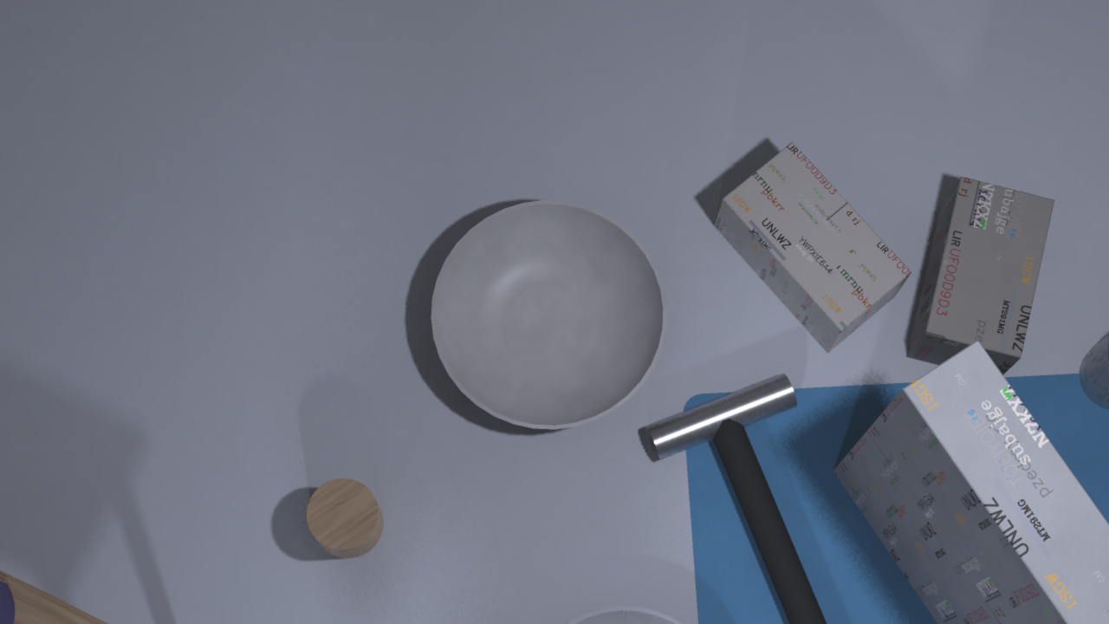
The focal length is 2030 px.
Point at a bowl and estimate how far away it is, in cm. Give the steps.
Pixel: (548, 315)
Opposite edges: (431, 315), (666, 315)
Size in pixels = 666 − 431 = 235 px
Physical size ≈ 17.2 cm
Depth = focal length × physical size / size in pixels = 2030 × 17.2 / 235 = 148.6 cm
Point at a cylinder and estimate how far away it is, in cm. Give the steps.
Pixel: (345, 517)
Opposite edges: (326, 482), (362, 554)
Size in pixels = √((362 − 326)² + (554 − 482)²) = 80 px
Physical size ≈ 5.8 cm
Depth = focal length × physical size / size in pixels = 2030 × 5.8 / 80 = 147.2 cm
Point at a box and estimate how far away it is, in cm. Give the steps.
Pixel: (982, 273)
Opposite edges: (928, 265), (1034, 290)
Size in pixels = √((1034 − 928)² + (290 − 265)²) = 109 px
Physical size ≈ 8.0 cm
Depth = focal length × physical size / size in pixels = 2030 × 8.0 / 109 = 149.0 cm
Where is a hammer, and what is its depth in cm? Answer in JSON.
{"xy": [748, 479], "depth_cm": 147.8}
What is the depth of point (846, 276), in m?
1.467
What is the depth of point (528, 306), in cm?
153.1
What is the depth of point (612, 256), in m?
1.524
